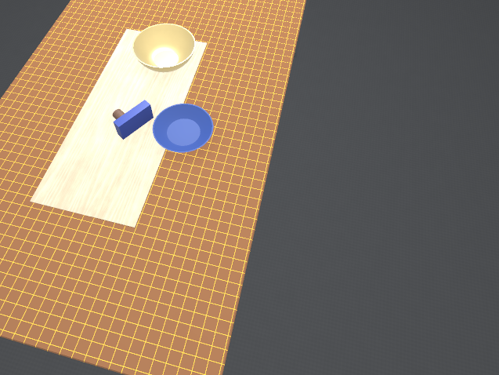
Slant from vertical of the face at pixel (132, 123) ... 0°
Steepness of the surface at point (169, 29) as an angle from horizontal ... 67°
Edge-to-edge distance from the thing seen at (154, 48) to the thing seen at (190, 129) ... 10.4 cm
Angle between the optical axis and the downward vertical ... 28°
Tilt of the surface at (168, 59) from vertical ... 90°
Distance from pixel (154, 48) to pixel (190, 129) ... 30.0 cm
